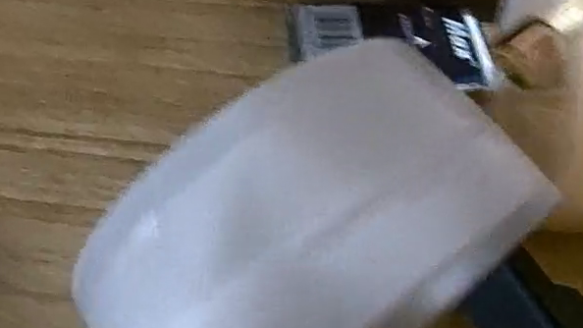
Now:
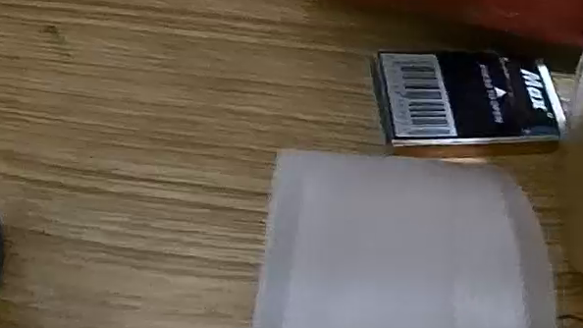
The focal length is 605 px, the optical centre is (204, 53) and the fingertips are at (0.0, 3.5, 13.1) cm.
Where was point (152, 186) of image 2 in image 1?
[69, 142]
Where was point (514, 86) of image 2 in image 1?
[436, 35]
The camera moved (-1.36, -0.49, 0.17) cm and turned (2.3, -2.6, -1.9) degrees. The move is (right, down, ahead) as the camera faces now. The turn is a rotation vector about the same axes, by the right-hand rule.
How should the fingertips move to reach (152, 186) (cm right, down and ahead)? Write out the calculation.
Match in image 1: (69, 142)
Lens distortion: small
With the camera's turn undone = (69, 142) rotated by (-2.3, 2.6, 1.9) degrees = (94, 162)
Parallax in x = 94 - 152 = -58 px
Pixels from centre = 94 - 204 = -110 px
Depth = (focal length * move right - pixels from centre * move ahead) / parallax = (605 * (-1.36) - (-110) * 0.17) / (-58) = (-822.8 - (-18.7)) / (-58) = -804.1 / (-58) = 13.9 cm
Right of the camera = (x - centre x) * depth / focal length = (152 - 204) * 13.9 / 605 = -1.2 cm
Down from the camera = (y - centre y) * depth / focal length = (186 - 53) * 13.9 / 605 = 3.1 cm
From the fingertips = (right, down, depth) - fingertips = (-1.2, 3.1, 13.9) - (0.0, 3.5, 13.1) = (-1.2, -0.4, 0.8) cm
Would closing now pinch that exact spot? maybe
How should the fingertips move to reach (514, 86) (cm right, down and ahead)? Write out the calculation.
Match in image 1: (436, 35)
Lens distortion: too large to triangulate
Depth ~ 13.9 cm
Right of the camera ~ 7.9 cm
Down from the camera ~ 0.8 cm
From the fingertips = (right, down, depth) - fingertips = (7.9, 0.8, 13.9) - (0.0, 3.5, 13.1) = (7.9, -2.7, 0.8) cm
Would closing now pinch that exact spot? no
